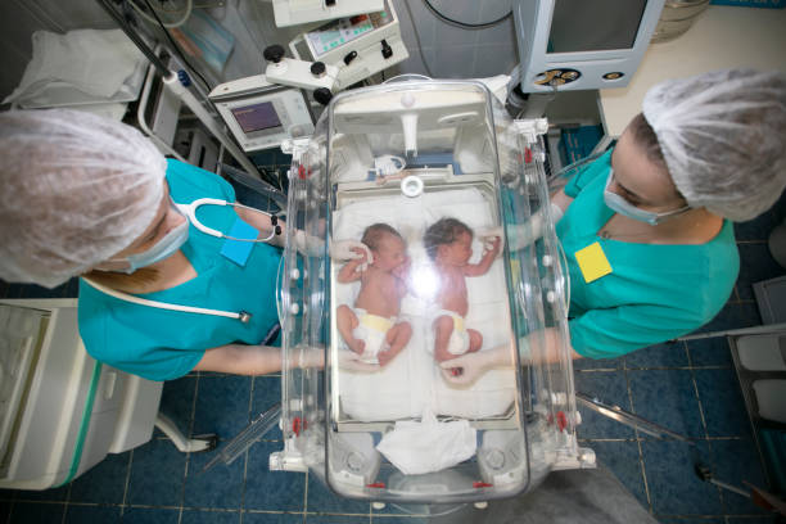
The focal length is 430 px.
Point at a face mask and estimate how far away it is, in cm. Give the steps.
Location: (633, 209)
Edges: (604, 195), (681, 213)
Span in the image = sqrt((681 - 604)**2 + (213 - 195)**2) = 79 px
Physical span ~ 14.2 cm
Distance from the camera = focal length * physical span / span in the image = 430 * 14.2 / 79 = 77.3 cm
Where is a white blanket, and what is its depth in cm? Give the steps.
Location: (416, 357)
Edges: (421, 195), (437, 414)
Span in the image = sqrt((437 - 421)**2 + (414 - 195)**2) = 220 px
Physical span ~ 48.6 cm
Distance from the camera = focal length * physical span / span in the image = 430 * 48.6 / 220 = 95.0 cm
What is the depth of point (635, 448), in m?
1.409
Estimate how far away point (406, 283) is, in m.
0.962
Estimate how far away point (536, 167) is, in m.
0.960
